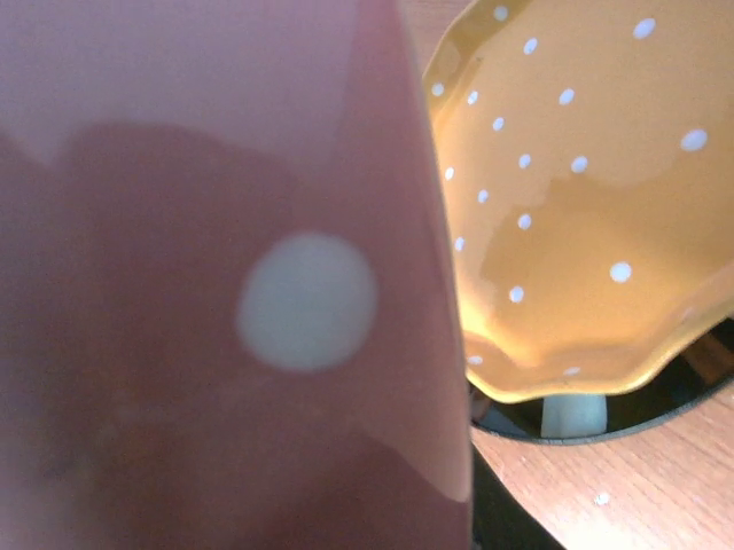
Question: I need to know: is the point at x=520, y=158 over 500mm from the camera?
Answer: No.

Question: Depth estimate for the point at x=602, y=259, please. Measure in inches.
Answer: 6.5in.

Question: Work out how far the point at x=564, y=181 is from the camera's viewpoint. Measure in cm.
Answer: 18.3cm.

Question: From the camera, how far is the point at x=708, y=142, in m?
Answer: 0.141m.

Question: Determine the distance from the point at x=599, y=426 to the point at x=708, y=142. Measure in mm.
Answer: 102mm.

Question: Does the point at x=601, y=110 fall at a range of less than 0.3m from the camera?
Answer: Yes.

